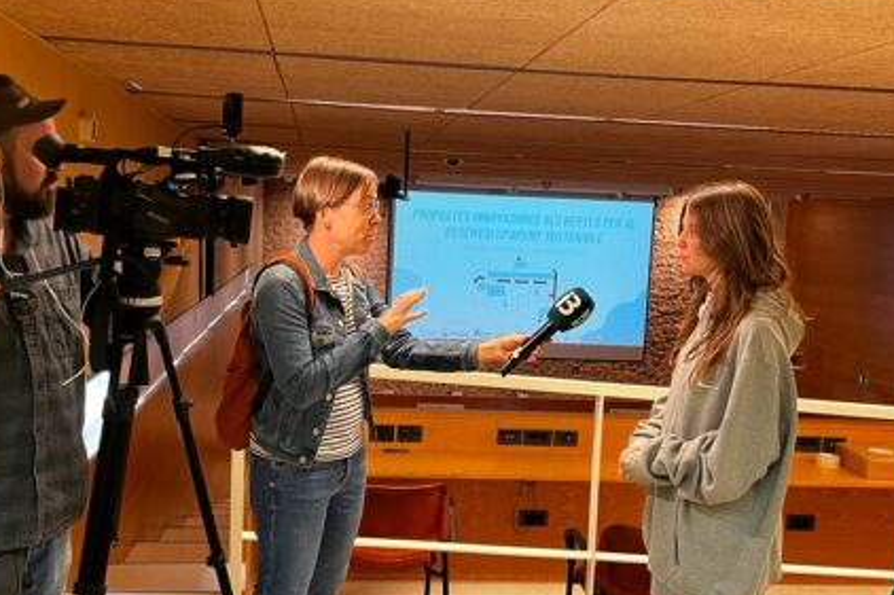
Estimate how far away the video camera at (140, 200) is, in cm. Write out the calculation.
Edges: (36, 156), (285, 164)
Actual size ~ 36.6 cm
Size in the image = sqrt((285 - 36)**2 + (164 - 156)**2) = 249 px
Focal length ~ 880 px
Distance = focal length * actual size / size in the image = 880 * 36.6 / 249 = 129.3 cm
